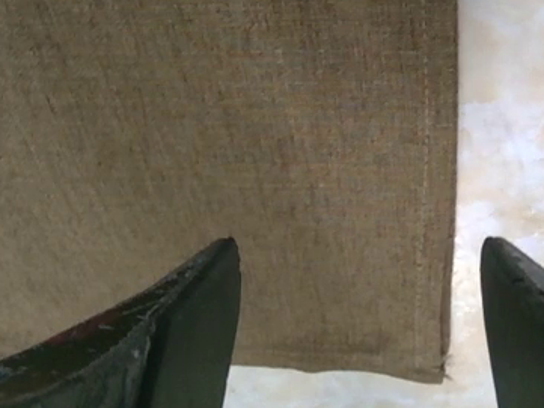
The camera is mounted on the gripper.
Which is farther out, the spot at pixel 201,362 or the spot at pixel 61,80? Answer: Farther: the spot at pixel 61,80
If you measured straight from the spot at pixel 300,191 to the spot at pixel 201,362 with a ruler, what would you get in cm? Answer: It's about 10cm.
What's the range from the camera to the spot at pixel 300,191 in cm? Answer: Estimated at 21cm.
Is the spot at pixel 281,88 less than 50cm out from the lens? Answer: yes
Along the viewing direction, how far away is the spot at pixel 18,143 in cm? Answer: Around 22cm.
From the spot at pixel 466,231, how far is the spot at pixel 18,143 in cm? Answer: Looks like 15cm.
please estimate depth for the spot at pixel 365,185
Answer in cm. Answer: Close to 20cm.
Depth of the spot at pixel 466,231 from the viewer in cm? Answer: Roughly 21cm.
